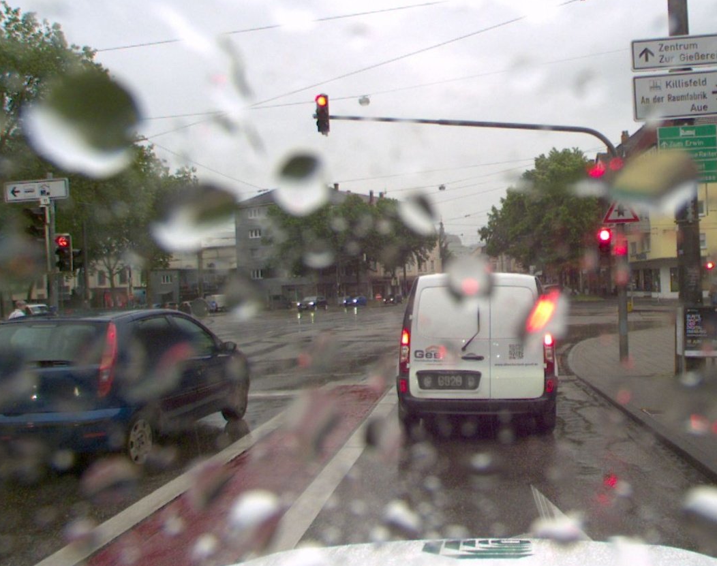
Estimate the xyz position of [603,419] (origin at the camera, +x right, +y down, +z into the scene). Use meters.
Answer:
(2.96, 1.61, 7.51)

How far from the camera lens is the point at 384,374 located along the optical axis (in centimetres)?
709

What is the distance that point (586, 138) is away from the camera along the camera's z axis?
11464mm

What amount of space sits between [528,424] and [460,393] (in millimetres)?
781

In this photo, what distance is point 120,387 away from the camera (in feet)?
20.1

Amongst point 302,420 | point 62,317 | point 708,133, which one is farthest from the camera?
point 708,133

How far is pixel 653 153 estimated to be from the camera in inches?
432

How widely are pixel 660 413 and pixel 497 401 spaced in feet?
6.96

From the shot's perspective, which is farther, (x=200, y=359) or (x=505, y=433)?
(x=200, y=359)

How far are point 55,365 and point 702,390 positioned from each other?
9686 mm

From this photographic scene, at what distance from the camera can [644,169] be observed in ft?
36.3

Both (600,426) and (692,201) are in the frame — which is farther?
(692,201)

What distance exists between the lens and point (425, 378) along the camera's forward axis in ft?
22.2

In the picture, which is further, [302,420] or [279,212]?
[279,212]

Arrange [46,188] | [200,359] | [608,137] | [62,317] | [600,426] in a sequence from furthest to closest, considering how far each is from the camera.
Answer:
1. [46,188]
2. [608,137]
3. [200,359]
4. [600,426]
5. [62,317]

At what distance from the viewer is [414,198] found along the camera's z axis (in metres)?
6.98

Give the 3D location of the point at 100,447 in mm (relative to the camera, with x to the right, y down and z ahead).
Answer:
(-2085, 1369, 5976)

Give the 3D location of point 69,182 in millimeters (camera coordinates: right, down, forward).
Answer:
(-6300, -2226, 16239)

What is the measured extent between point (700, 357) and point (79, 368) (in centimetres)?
953

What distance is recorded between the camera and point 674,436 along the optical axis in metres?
6.09

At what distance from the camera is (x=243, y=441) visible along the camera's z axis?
7282 mm

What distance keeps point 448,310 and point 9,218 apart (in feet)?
156

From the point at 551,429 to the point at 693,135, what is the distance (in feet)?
22.4
